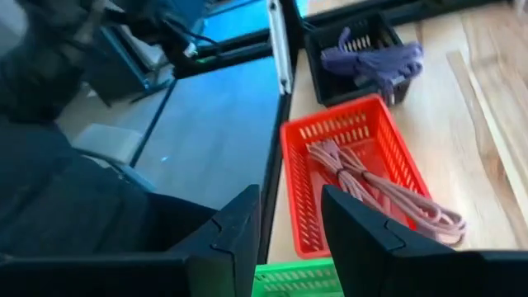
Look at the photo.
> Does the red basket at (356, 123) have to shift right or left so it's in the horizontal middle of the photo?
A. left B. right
A
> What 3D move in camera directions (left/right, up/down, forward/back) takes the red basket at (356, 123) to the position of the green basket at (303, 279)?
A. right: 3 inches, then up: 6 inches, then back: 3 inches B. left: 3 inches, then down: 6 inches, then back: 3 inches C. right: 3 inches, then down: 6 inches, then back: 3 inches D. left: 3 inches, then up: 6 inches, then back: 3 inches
B
